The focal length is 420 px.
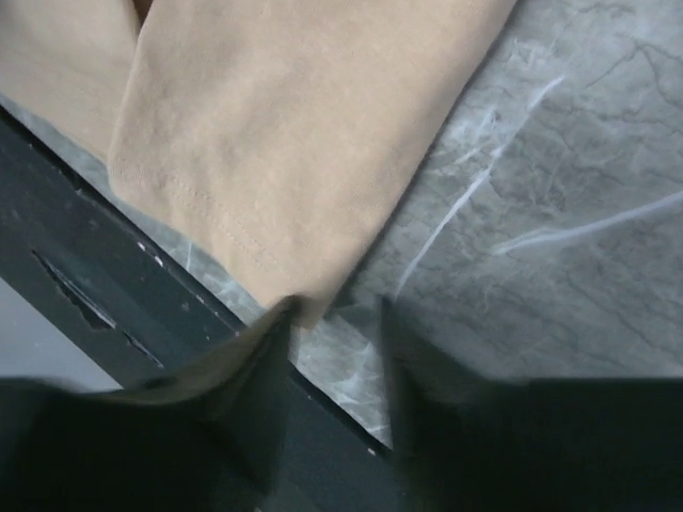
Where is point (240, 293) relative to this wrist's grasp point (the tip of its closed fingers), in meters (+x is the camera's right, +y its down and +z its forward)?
(-0.042, -0.001, 0.033)

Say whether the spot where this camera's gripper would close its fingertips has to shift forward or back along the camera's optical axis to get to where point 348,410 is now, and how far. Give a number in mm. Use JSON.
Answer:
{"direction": "forward", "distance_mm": 35}

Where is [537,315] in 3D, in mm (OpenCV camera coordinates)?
(57, 19, 127)

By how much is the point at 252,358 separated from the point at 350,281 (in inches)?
2.70

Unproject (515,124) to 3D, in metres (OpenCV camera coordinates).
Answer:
(0.042, -0.033, 0.106)

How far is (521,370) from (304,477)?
13.9 cm

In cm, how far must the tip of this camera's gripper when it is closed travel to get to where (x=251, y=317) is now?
5.4

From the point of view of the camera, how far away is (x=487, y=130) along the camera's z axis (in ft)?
0.361

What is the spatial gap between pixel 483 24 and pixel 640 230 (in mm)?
64

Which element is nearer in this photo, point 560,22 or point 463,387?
point 463,387

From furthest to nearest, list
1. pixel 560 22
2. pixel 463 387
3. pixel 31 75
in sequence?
pixel 31 75 → pixel 560 22 → pixel 463 387

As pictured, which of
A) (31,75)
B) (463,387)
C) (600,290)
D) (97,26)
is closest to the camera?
(463,387)

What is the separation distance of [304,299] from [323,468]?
0.361 feet

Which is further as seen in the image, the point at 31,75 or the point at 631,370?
the point at 31,75

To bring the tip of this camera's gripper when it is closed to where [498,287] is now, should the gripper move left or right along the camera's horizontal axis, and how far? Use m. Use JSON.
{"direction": "right", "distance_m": 0.051}

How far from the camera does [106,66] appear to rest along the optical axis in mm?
157

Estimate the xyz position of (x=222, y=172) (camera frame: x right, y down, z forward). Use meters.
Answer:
(-0.043, -0.027, 0.140)

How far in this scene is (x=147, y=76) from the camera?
0.133 metres

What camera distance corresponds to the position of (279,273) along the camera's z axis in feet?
0.483

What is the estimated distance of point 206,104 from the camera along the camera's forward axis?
0.131 metres

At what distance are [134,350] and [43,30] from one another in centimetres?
15.9

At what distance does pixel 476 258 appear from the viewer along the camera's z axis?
127mm

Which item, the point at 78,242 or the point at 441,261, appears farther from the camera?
the point at 78,242

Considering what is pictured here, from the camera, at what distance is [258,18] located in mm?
112

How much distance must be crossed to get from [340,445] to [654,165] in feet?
0.546

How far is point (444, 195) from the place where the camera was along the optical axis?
0.123 meters

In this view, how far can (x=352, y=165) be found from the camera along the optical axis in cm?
12.0
